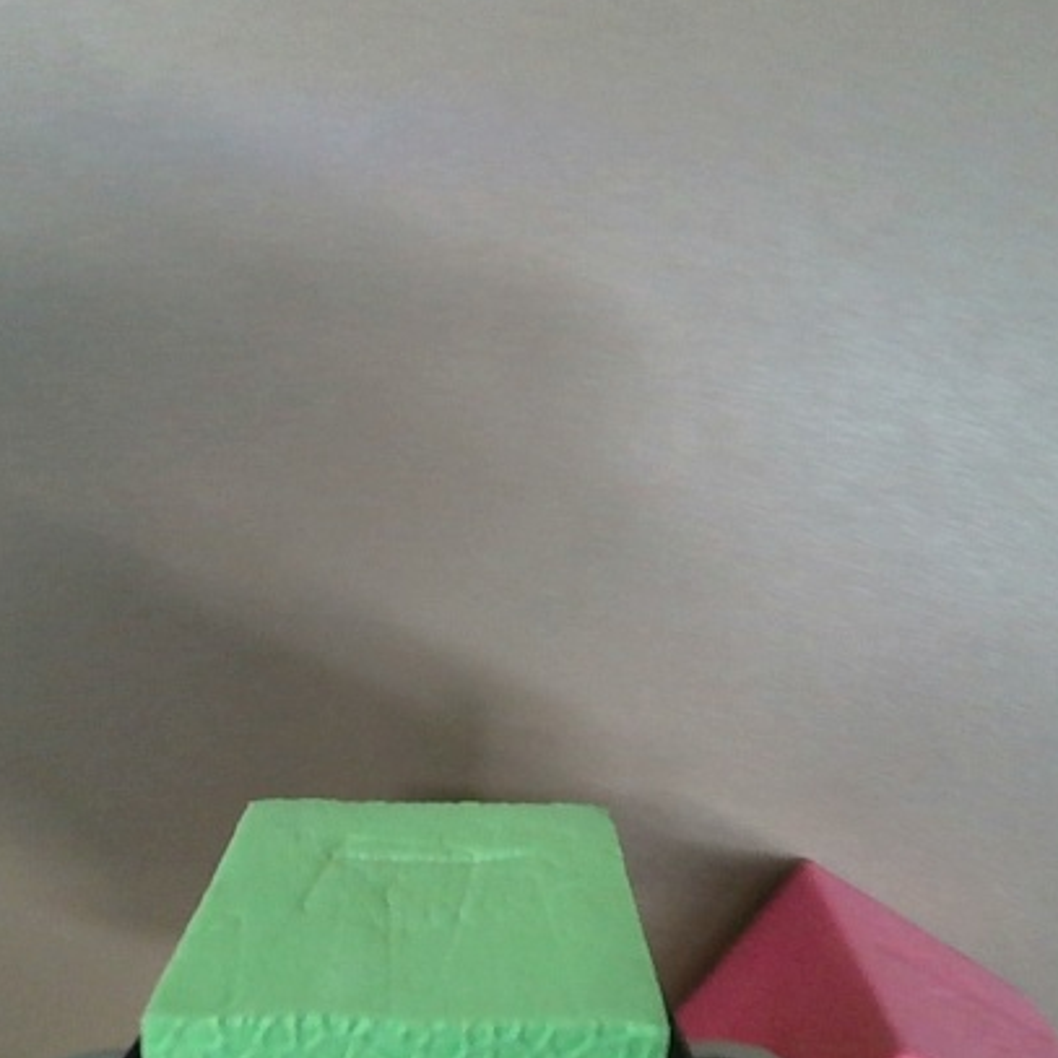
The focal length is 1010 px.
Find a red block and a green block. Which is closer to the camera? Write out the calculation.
Red block: pixel (838, 986), depth: about 17.6 cm
Green block: pixel (406, 1025), depth: about 11.7 cm
Comparison: 11.7 < 17.6
Closer to the camera: green block
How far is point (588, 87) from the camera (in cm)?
17.5
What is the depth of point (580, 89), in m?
0.175
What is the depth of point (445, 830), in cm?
16.3
